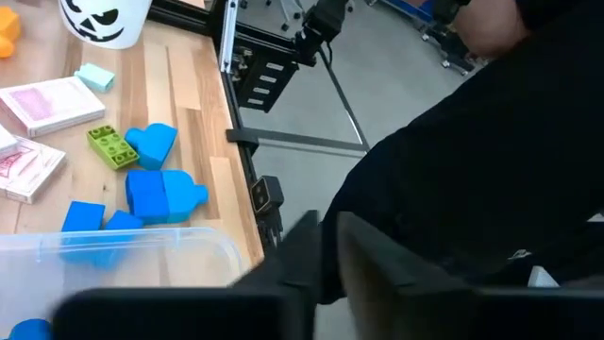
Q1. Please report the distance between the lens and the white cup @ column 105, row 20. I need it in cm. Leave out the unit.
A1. 46.5

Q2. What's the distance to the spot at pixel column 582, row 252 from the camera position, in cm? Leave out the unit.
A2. 98.2

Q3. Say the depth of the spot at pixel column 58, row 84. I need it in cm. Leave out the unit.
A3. 40.7

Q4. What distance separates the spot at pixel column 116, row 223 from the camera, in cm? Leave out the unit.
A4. 33.5

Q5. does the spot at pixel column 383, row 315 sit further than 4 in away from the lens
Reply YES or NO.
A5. NO

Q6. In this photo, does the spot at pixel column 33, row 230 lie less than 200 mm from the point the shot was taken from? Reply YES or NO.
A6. NO

